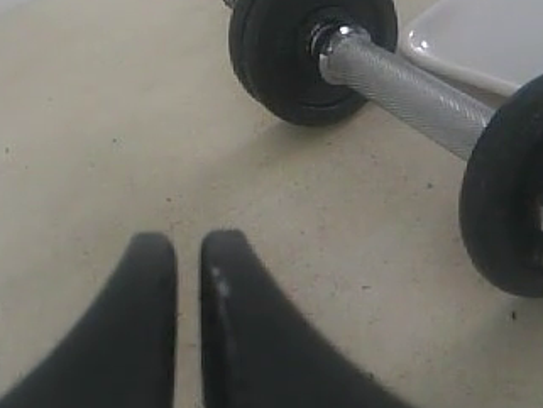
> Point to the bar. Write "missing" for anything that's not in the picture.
(413, 90)
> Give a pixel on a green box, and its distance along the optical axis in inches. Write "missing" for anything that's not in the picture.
missing
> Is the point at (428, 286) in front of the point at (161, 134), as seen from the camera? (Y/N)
Y
